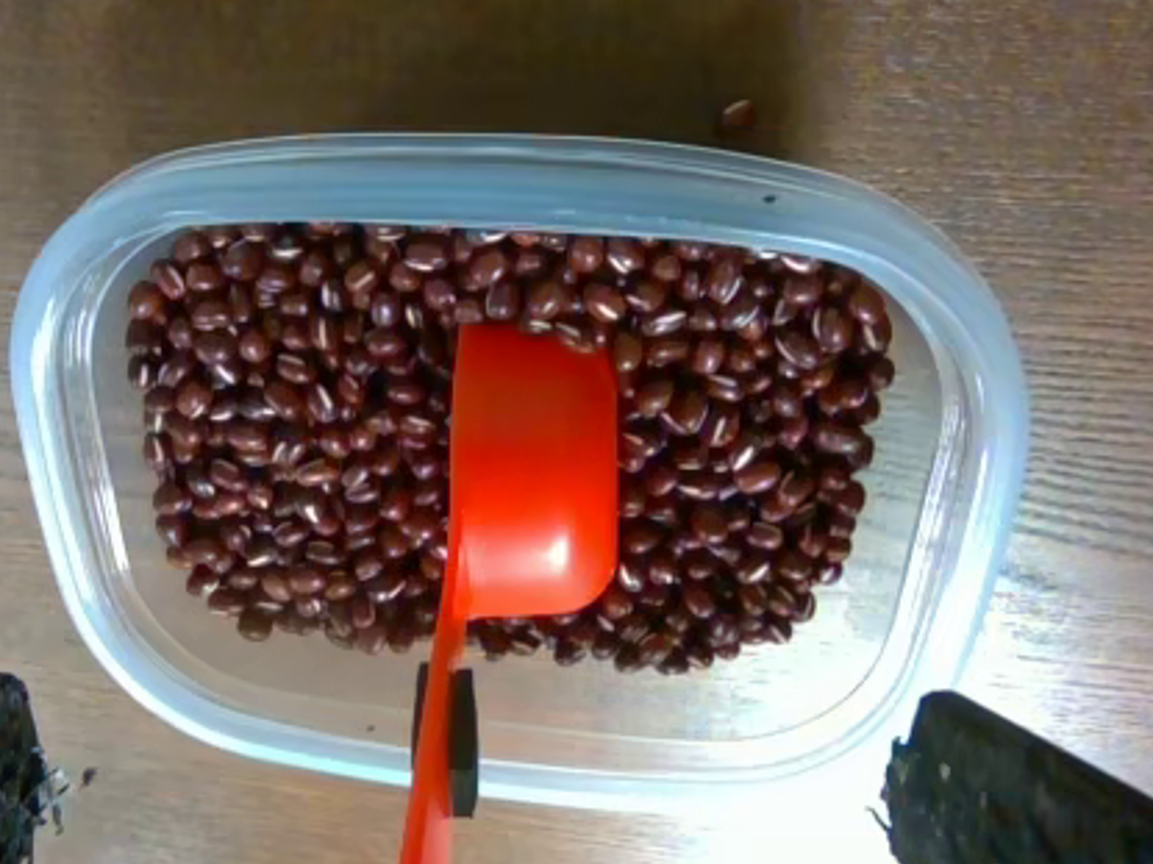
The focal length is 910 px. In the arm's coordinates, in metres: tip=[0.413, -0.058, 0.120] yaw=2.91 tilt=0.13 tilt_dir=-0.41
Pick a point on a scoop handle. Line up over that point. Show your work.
Scoop handle: pixel (434, 762)
Spot straight below the gripper: (528, 464)
Offset right in the image: about -0.007 m
Offset up in the image: about -0.016 m
Image right, in the arm's axes = (cos(yaw), sin(yaw)) = (cos(2.91), sin(2.91)) = (-0.973, 0.230)
Image up, in the arm's axes = (-sin(yaw), cos(yaw)) = (-0.230, -0.973)
Move = offset right * image right + offset up * image up = -0.007 * (-0.973, 0.230) + (-0.016) * (-0.230, -0.973) = (0.010, 0.014) m
Goal = tip + move = (0.413, -0.058) + (0.010, 0.014) = (0.423, -0.044) m
Length of the move = sqrt(0.010^2 + 0.014^2) = 0.017 m
Lined up before moving (within 0.02 m)? 0.017 < 0.02, so yes
